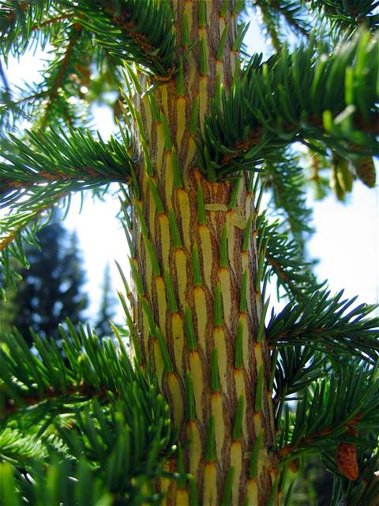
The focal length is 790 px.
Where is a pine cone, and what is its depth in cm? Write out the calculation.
Pixel: (347, 461)
Edge pixels: (343, 443), (352, 481)
Size in pixels = sqrt((352 - 343)^2 + (481 - 443)^2) = 39 px
Real size: about 2.5 cm
Distance = focal length * real size / size in pixels = 790 * 2.5 / 39 = 50.6 cm
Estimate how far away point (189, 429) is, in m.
0.498
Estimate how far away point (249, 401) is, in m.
0.513
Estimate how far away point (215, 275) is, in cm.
53.1
